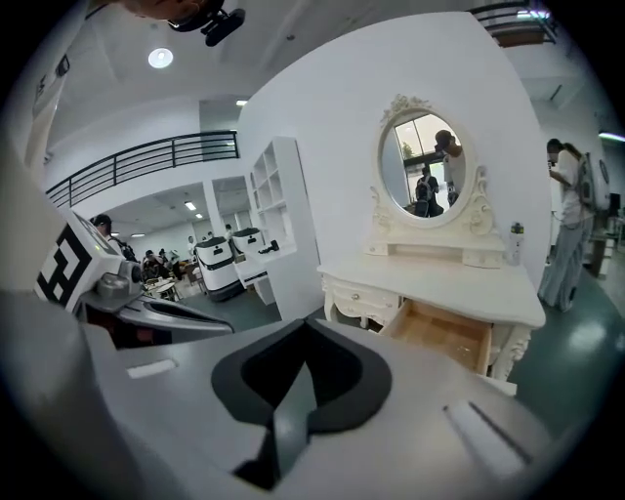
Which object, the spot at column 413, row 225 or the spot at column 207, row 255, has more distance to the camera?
the spot at column 207, row 255
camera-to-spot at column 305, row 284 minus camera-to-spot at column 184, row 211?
-1.81 metres
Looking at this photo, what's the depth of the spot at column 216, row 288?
2.26 metres
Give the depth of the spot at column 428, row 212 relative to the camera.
0.64 metres
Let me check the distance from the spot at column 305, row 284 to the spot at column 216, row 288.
1.78 metres
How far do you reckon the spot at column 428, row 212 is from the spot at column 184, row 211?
5.00 metres
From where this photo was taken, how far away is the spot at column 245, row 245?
2.48 metres
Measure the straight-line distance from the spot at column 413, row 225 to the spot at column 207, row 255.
2.69 metres
